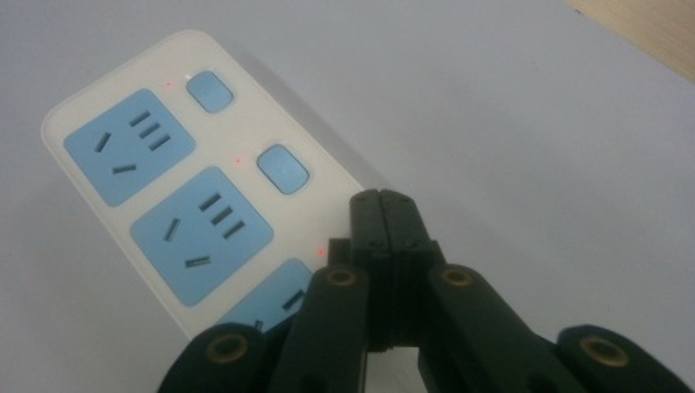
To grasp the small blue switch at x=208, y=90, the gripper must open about 0.012 m.
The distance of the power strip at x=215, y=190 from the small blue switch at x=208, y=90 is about 0.040 m.
